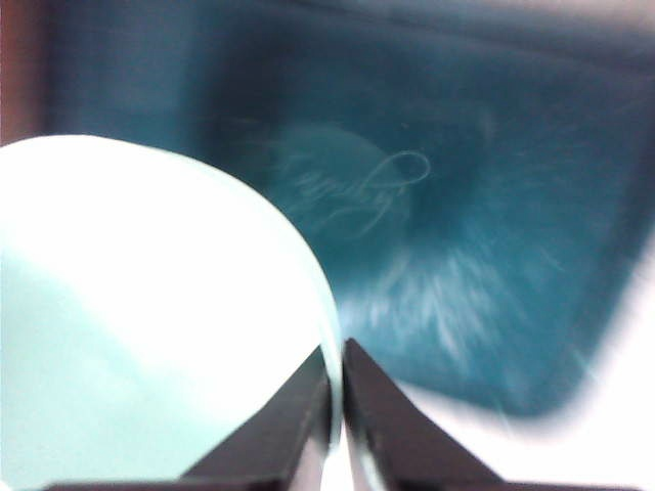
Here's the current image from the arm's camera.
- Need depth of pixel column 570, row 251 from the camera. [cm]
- 17.9 cm
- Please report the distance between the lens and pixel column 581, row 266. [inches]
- 7.1 in
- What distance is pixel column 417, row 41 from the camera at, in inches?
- 6.6 in
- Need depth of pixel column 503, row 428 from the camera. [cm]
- 21.0 cm
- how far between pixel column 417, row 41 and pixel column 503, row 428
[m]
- 0.169 m
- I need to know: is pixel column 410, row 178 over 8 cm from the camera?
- yes
